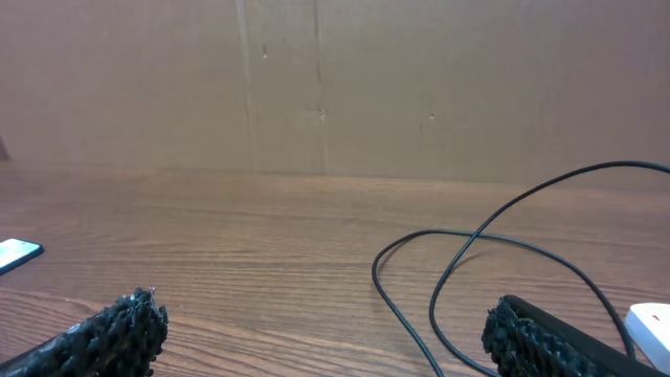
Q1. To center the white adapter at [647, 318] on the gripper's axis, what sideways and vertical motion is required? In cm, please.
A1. 26.2 right, 14.6 down

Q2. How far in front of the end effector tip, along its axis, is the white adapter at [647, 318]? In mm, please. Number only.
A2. 141

